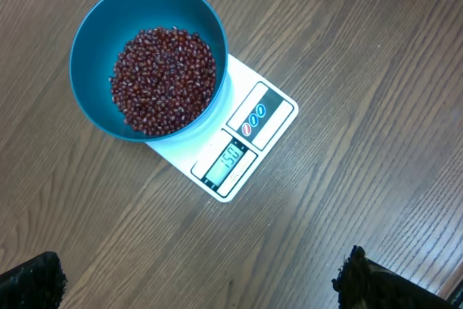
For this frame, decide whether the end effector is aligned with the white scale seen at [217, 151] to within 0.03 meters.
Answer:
No.
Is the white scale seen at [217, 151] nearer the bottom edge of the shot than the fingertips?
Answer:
No.
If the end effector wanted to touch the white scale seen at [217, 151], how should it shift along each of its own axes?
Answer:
Right: 0.012 meters, down: 0.074 meters, forward: 0.264 meters.
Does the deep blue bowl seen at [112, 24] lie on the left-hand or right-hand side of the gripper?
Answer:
Left.
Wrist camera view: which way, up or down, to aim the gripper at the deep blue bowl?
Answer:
Up.
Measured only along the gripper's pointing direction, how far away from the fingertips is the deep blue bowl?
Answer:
About 0.300 meters.
